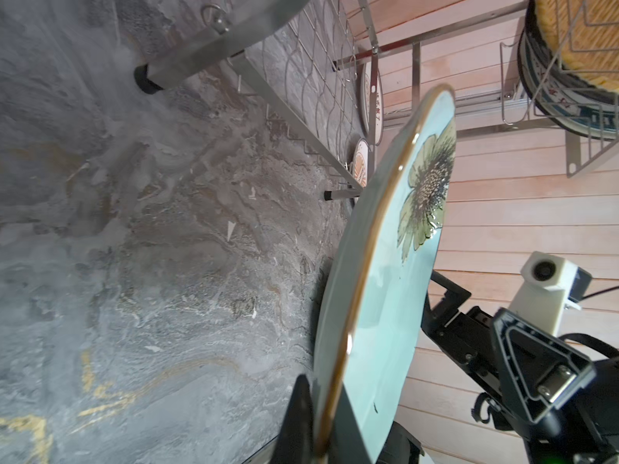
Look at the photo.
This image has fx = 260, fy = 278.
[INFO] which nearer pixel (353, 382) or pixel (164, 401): Pixel (353, 382)
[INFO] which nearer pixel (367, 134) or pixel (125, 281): Pixel (125, 281)
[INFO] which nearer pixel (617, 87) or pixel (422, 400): Pixel (617, 87)
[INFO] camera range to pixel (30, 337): 135 millimeters
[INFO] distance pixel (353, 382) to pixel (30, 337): 165 millimeters
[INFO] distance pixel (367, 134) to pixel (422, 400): 672 millimeters
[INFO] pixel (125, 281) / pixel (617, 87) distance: 411 millimeters
